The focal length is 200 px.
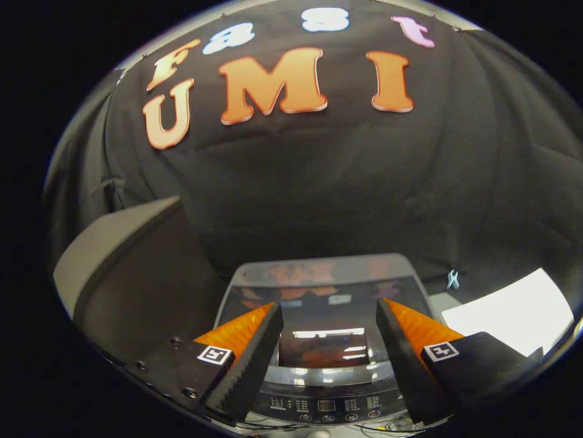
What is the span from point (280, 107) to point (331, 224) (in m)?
0.543

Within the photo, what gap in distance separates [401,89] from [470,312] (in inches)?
32.12

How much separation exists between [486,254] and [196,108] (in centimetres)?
174.3

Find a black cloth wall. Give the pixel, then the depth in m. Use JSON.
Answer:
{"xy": [330, 182], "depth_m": 0.683}

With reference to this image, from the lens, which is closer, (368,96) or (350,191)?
(368,96)

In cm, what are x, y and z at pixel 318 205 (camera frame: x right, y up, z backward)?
(10.1, 5.7, -73.3)

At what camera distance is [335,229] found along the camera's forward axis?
2.553 feet

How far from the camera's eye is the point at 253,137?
623 millimetres

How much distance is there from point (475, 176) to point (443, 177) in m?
0.207

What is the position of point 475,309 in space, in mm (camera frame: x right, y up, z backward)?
(406, -245, -244)

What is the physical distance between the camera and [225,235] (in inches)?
33.65

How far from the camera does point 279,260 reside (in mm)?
893

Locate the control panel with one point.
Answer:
[324,406]

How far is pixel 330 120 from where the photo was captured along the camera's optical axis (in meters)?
0.567

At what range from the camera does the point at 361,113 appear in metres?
0.538

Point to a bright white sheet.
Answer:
(512, 313)

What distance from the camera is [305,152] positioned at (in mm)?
635

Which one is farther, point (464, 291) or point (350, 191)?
point (464, 291)

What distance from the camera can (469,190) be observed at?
0.600 meters

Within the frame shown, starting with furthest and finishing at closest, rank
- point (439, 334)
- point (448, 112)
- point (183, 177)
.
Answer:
point (183, 177)
point (448, 112)
point (439, 334)
